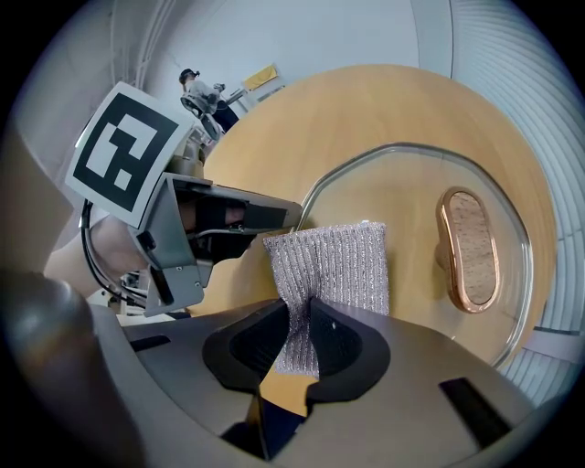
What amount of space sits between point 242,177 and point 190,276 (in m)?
0.26

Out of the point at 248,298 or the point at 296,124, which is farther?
the point at 296,124

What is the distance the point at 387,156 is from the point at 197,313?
16.40 inches

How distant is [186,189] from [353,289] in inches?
5.35

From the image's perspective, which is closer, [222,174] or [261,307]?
[261,307]

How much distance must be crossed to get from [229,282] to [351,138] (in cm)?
30.7

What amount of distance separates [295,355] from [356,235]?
0.375 ft

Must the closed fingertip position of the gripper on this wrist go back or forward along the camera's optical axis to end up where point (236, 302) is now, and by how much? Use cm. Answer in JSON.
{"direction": "forward", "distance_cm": 7.9}

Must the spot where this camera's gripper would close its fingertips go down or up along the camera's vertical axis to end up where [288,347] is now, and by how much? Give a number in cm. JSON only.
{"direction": "down", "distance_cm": 4.6}

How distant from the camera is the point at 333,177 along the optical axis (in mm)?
176

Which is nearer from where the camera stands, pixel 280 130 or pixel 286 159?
pixel 286 159

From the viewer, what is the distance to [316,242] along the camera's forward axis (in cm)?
11.4

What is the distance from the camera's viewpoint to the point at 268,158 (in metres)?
0.27

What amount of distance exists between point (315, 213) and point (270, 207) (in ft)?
0.25

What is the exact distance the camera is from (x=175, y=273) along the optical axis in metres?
0.08

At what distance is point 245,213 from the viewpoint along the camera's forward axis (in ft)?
0.33

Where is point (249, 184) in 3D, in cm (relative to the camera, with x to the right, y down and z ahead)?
(-9.7, -9.7, 26.6)

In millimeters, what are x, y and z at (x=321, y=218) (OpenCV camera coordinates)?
(29, -17, 167)

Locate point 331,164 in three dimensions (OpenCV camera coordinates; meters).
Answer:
(0.050, -0.099, 0.191)

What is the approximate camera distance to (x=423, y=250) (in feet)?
0.35

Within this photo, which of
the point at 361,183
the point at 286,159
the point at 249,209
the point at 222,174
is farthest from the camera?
the point at 222,174

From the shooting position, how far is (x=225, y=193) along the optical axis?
0.08 meters

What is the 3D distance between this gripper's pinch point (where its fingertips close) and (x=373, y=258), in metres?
0.08

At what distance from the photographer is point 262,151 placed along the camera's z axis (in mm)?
293

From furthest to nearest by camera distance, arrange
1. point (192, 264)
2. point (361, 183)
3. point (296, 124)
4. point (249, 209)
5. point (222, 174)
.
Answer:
point (222, 174)
point (296, 124)
point (361, 183)
point (249, 209)
point (192, 264)

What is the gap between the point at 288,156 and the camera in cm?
24.2

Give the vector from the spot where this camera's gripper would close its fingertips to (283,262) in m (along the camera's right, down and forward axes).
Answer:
(-0.004, -0.027, 0.006)
